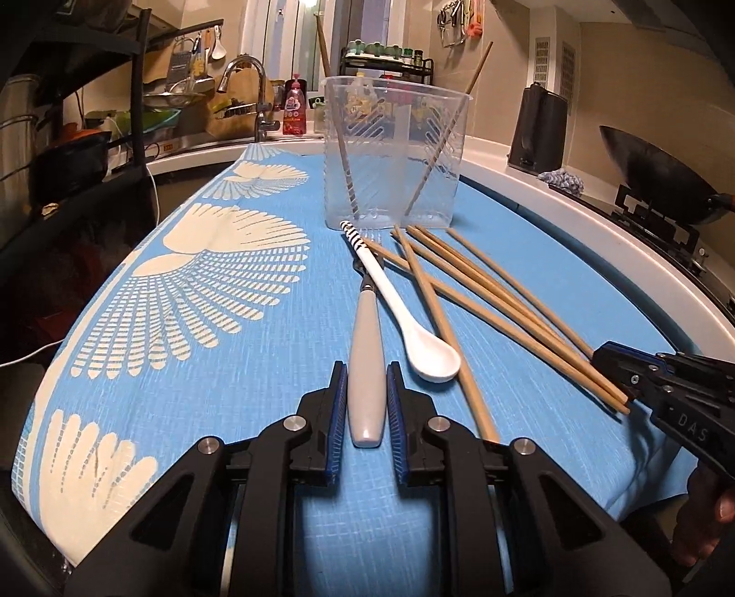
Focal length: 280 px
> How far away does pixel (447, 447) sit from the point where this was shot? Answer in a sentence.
Seen from the camera, pixel (447, 447) lies at a depth of 6.8 cm.
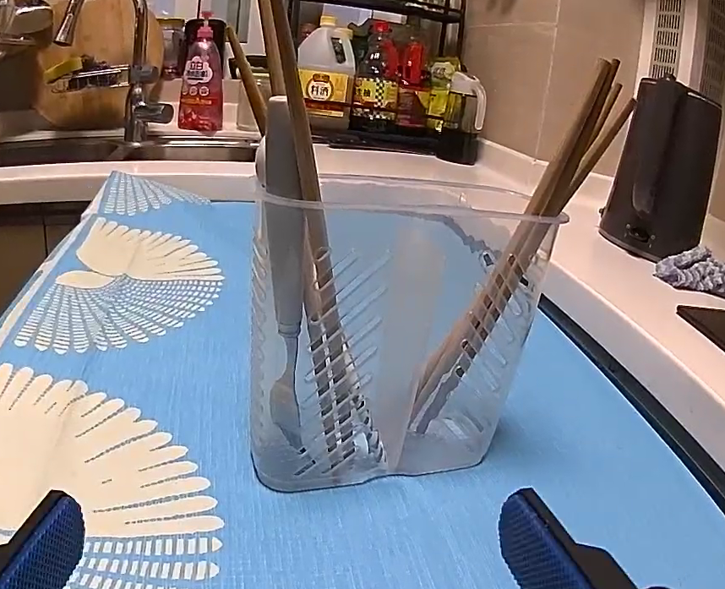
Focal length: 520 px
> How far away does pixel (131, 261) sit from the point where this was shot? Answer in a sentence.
Seen from the camera, pixel (131, 261) lies at a depth of 47.2 cm.
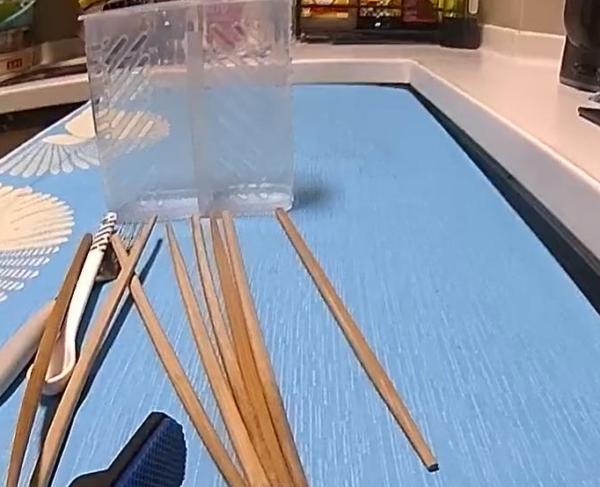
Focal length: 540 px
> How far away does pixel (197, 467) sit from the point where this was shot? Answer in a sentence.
Seen from the camera, pixel (197, 467) lies at a depth of 17.8 cm.
